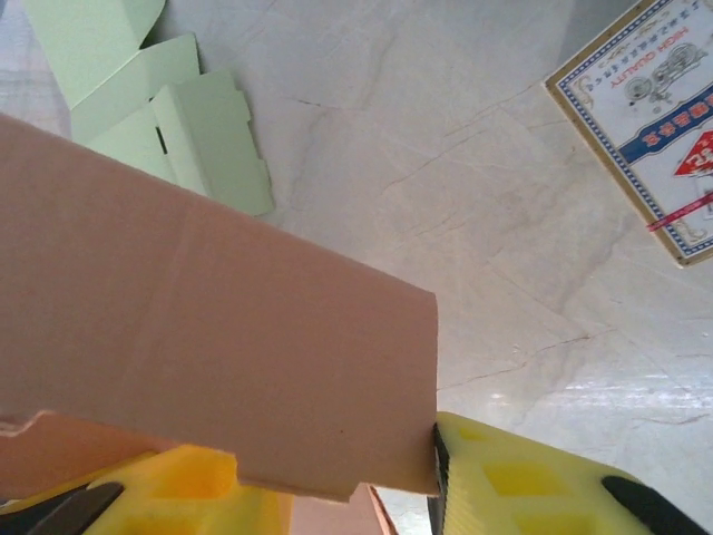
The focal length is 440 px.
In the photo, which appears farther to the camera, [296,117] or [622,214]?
[296,117]

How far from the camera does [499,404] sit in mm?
248

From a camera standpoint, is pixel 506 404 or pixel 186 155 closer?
pixel 506 404

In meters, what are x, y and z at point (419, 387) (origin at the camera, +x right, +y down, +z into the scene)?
(0.014, 0.024, 0.089)

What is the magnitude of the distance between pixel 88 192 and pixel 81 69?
388 mm

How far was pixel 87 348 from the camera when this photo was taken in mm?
63

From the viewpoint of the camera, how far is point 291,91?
0.870 feet

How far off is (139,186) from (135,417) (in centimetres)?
3.6

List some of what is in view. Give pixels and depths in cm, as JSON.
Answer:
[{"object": "white box", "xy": [653, 122], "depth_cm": 15.2}]

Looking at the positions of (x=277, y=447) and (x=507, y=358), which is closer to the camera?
(x=277, y=447)

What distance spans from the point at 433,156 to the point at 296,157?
0.313ft

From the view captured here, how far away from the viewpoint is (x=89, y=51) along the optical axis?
352 millimetres

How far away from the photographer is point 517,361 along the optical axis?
23.3cm

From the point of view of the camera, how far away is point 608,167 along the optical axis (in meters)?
0.164

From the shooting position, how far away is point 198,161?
11.54 inches

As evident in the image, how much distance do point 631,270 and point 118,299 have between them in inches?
7.78

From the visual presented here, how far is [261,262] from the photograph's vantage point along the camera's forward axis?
7.8 cm

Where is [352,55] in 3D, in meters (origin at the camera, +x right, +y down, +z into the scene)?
(0.001, -0.115, 0.234)
